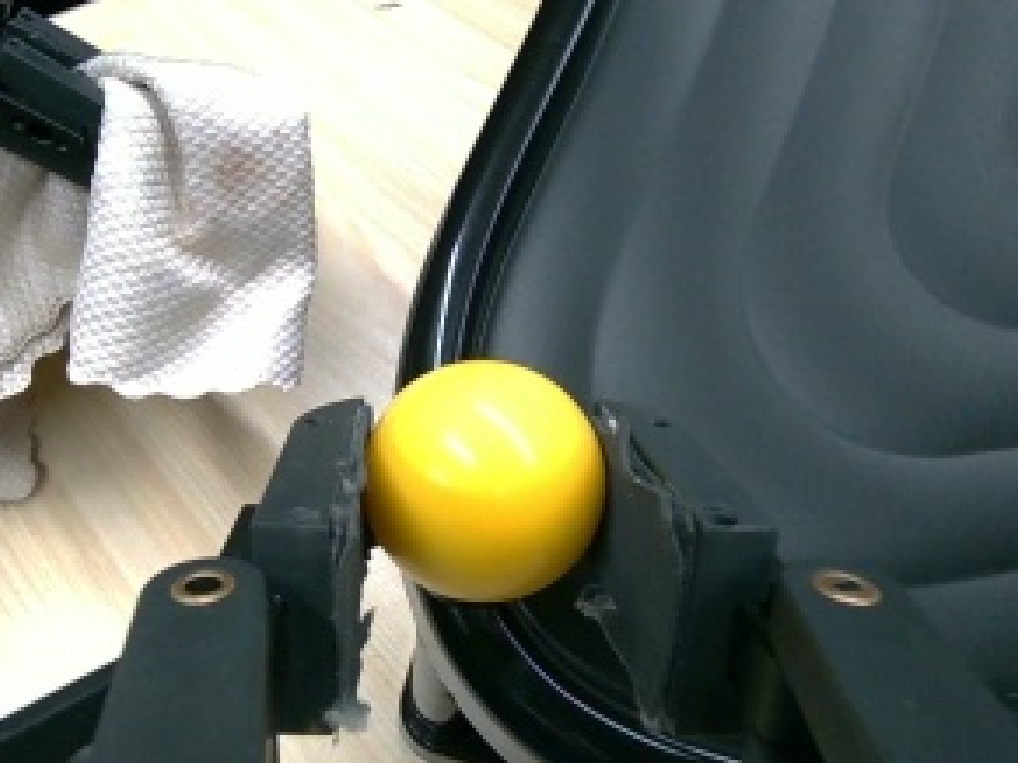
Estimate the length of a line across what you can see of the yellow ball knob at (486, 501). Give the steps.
Actual size ≈ 3.5 cm
Opposite edges: (486, 362), (486, 600)
Size in the image = 600 - 362 = 238 px
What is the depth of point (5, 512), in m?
0.25
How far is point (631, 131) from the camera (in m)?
0.17
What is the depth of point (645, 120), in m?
0.17
